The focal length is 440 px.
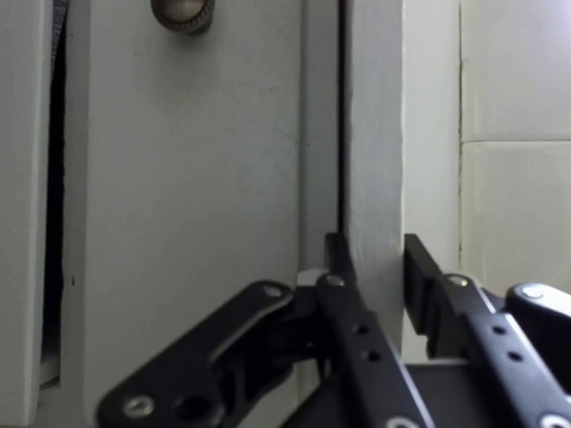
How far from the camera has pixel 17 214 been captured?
0.221 metres

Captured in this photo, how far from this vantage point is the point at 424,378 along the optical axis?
0.091 metres

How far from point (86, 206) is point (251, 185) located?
0.087 m

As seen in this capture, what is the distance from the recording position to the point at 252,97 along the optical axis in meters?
0.218

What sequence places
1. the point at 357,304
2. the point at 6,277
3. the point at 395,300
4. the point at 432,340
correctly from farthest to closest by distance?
the point at 6,277 > the point at 395,300 > the point at 432,340 > the point at 357,304

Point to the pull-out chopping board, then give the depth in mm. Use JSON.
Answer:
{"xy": [374, 148], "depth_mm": 159}

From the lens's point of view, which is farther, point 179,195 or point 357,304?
point 179,195

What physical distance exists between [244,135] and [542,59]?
0.154 meters

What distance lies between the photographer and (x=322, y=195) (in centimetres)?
22.4

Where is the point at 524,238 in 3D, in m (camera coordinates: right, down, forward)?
(0.119, 0.012, 0.215)

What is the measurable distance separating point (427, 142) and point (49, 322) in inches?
9.05

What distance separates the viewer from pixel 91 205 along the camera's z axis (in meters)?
0.228

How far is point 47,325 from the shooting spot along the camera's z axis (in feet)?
0.810

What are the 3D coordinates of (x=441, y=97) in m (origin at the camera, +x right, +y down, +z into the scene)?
(0.081, -0.060, 0.226)

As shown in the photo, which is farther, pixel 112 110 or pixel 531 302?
pixel 112 110

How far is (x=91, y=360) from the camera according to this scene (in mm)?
227

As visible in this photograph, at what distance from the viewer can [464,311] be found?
0.107 m

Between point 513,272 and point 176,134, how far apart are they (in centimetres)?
18.2
